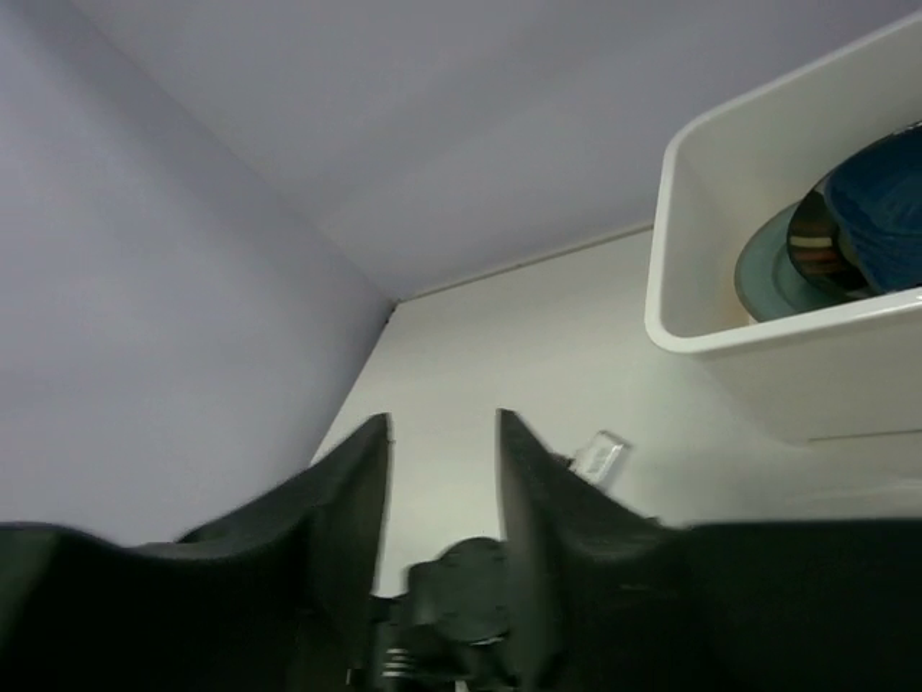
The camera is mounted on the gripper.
Operator: Panning which way, left or right, would be sensible if you want the bin seen at column 693, row 218 centred in the shot? Format: JSON
Robot: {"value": "right"}
Operator: To reach the bin seen at column 693, row 218 from the image centre, should the gripper move away from or towards the image's right edge? Format: JSON
Robot: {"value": "towards"}
